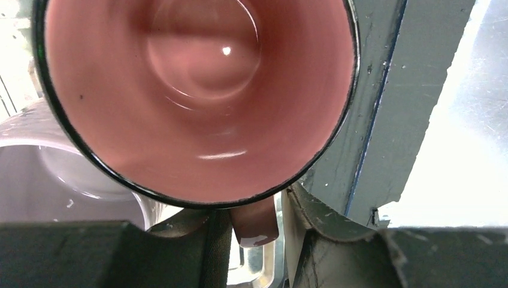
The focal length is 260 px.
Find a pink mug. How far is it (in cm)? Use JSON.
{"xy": [200, 87], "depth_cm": 15.0}
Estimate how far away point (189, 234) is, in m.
0.062
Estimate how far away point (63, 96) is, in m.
0.069
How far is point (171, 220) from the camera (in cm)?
7.9
